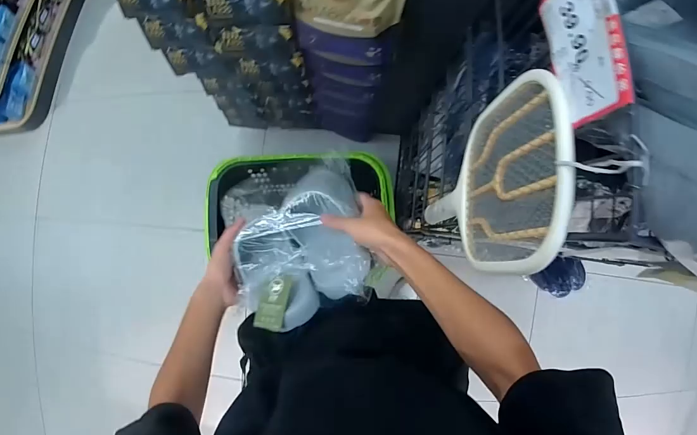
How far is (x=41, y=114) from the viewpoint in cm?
155.5

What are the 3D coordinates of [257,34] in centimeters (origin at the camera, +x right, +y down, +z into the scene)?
(-17.1, -35.9, 68.1)

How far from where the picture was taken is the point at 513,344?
0.41 m

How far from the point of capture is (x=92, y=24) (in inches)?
61.80

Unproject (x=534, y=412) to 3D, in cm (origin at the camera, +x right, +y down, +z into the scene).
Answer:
(17.7, 17.6, 30.0)

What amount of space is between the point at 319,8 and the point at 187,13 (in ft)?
0.76

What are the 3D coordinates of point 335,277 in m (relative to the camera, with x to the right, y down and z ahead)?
(-0.018, 0.081, 0.523)

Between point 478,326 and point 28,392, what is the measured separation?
8.029 ft

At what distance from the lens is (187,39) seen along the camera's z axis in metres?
0.70

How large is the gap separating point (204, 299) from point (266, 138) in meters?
1.12

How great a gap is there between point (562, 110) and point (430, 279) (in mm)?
267

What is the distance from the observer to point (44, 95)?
152.4 centimetres

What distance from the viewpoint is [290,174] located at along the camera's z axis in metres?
0.71

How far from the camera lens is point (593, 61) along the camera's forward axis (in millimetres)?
253

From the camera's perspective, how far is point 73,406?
149.6cm

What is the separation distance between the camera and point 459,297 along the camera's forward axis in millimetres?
454

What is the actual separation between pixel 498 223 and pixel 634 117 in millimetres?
417
